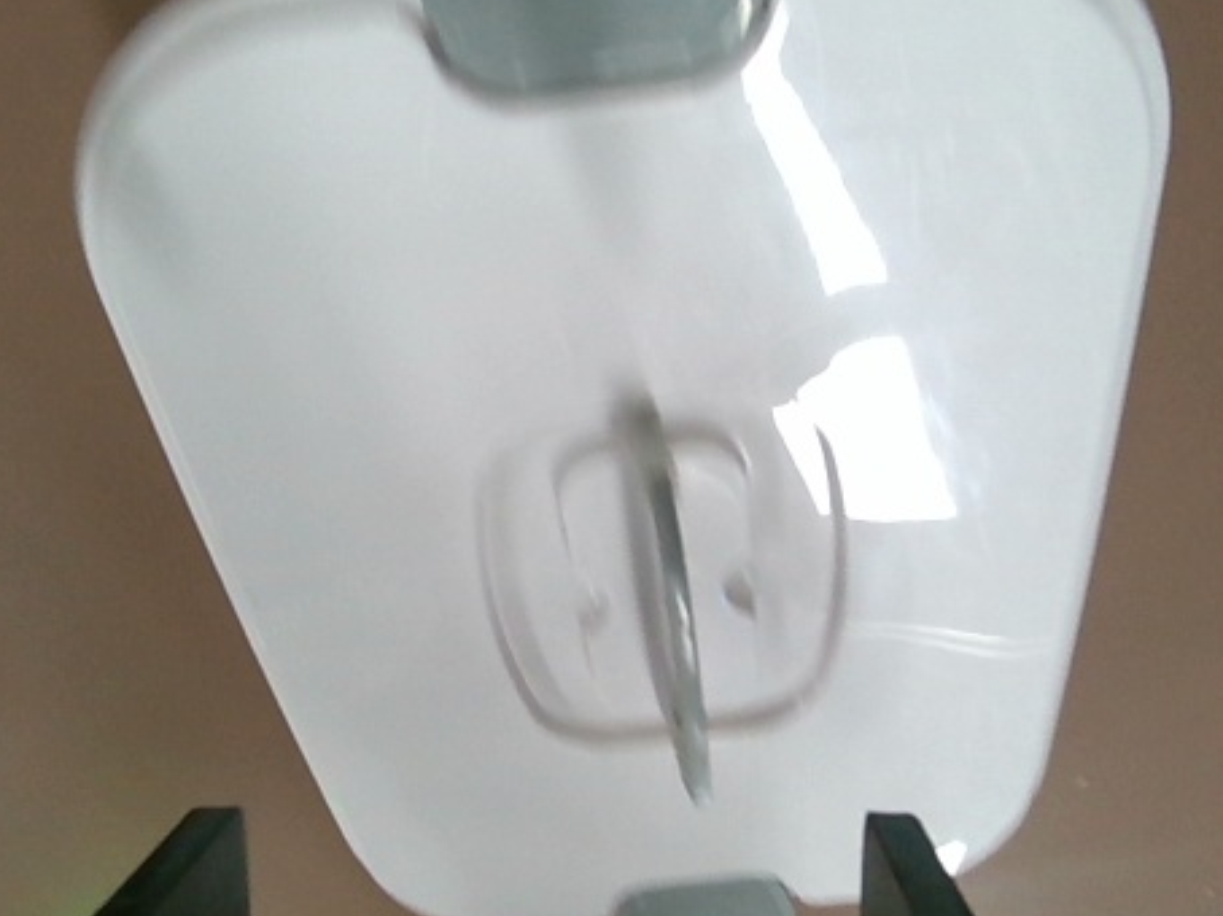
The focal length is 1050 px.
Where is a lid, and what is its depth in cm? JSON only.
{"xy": [370, 249], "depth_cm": 22.1}
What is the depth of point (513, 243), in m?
0.22
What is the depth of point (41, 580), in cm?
47.0
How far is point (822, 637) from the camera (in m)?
0.30
